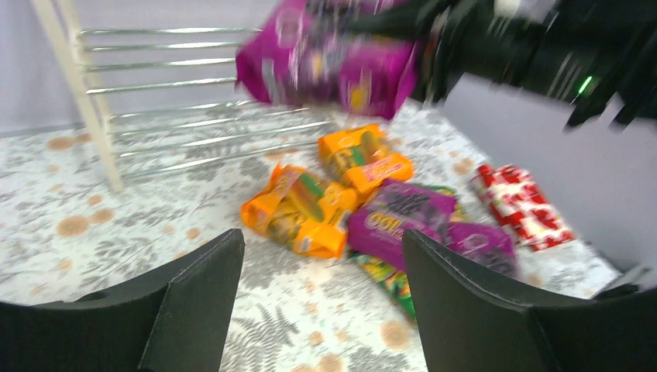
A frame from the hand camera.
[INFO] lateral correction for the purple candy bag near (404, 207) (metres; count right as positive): 0.119
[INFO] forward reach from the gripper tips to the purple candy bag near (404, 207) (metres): 0.233
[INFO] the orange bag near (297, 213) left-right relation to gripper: left
